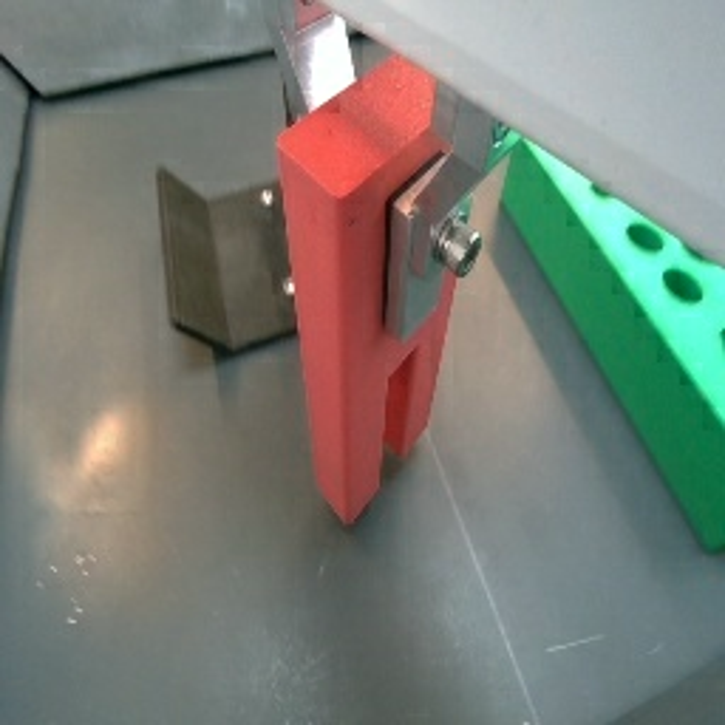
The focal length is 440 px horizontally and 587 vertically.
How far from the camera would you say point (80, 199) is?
1.183 feet

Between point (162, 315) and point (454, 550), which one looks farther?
point (162, 315)

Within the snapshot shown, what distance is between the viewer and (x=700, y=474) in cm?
22.2

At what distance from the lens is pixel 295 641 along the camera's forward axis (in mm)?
210

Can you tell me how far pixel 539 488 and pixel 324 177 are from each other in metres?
0.19

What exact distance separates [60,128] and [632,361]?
489 mm

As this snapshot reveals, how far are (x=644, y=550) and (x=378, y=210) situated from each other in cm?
20.8

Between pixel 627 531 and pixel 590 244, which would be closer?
pixel 627 531

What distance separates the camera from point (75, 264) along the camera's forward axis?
0.33m

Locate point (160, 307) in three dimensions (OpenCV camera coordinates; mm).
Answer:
(-135, -29, 307)

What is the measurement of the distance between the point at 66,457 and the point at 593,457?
1.000 feet

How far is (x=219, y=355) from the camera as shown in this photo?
28.7 cm

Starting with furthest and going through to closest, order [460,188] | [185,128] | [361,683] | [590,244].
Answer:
[185,128] → [590,244] → [361,683] → [460,188]

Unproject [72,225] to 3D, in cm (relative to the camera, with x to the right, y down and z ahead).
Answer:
(-22.3, -8.2, 34.7)

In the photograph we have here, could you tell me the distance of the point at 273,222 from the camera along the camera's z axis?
1.102ft

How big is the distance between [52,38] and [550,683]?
555 mm

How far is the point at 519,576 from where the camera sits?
223 mm

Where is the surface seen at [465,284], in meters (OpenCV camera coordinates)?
(0.080, -0.042, 0.315)

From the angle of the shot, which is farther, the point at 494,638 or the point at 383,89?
the point at 494,638

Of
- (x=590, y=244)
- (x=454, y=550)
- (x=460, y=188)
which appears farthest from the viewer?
(x=590, y=244)

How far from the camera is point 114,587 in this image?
221 mm

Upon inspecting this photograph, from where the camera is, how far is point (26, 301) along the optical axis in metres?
0.31

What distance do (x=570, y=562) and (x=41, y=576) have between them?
27.2cm
